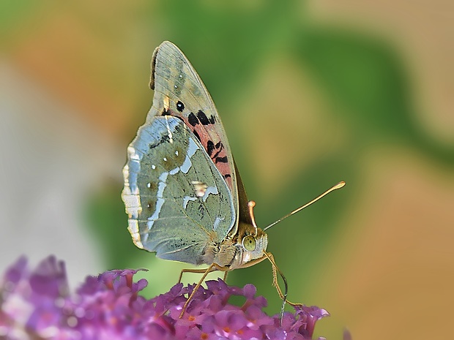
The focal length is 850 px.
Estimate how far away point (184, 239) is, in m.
0.150
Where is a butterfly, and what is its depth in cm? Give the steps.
Location: (190, 179)
Endpoints: (157, 47), (214, 269)
Span in the image = √((214 − 157)² + (269 − 47)²) = 229 px
True span ≈ 4.0 cm
Depth = focal length × true span ÷ span in the image = 850 × 4.0 ÷ 229 = 14.8 cm
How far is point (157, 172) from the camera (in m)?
0.149
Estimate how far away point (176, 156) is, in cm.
14.8
